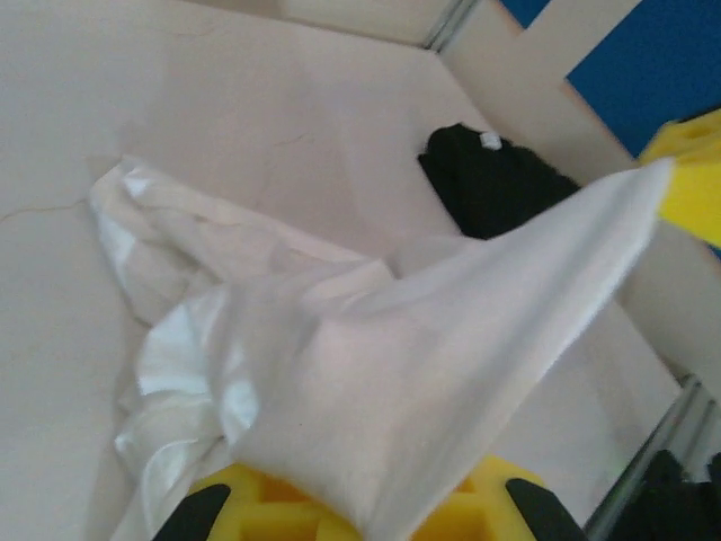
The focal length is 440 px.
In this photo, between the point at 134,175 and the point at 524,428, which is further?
the point at 524,428

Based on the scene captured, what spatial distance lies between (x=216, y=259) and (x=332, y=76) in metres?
0.38

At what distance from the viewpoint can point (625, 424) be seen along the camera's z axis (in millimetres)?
520

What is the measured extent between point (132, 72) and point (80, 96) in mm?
63

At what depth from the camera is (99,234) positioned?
12.72 inches

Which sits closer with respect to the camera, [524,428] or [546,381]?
[524,428]

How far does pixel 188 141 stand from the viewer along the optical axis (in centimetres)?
41.4

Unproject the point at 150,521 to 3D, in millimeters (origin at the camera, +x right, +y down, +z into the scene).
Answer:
(-119, 142, 247)

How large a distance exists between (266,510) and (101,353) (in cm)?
27.3

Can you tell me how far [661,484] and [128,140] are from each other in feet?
2.11

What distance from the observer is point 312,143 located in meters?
0.50

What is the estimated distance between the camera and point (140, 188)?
1.120 feet

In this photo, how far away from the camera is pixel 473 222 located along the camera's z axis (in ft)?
1.77

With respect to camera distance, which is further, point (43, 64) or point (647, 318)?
point (647, 318)

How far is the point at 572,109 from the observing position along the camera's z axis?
71.5 centimetres

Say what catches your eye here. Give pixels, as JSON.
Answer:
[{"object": "fabric", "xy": [451, 338]}]

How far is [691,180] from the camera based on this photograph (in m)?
0.14

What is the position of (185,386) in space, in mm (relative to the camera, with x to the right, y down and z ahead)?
(-103, 68, 259)
